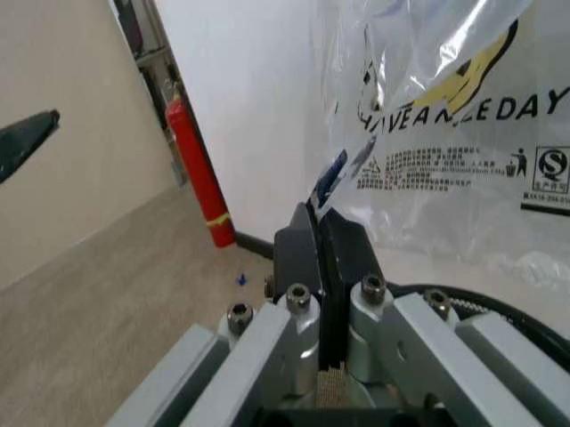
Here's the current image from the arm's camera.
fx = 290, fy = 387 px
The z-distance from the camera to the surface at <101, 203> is 180.6 cm.
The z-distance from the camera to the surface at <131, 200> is 188.8 cm.
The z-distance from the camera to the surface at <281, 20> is 55.1 cm.
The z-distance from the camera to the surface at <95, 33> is 165.0 cm.
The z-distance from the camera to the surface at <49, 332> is 111.3 cm.
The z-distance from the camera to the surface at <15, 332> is 120.6 cm.
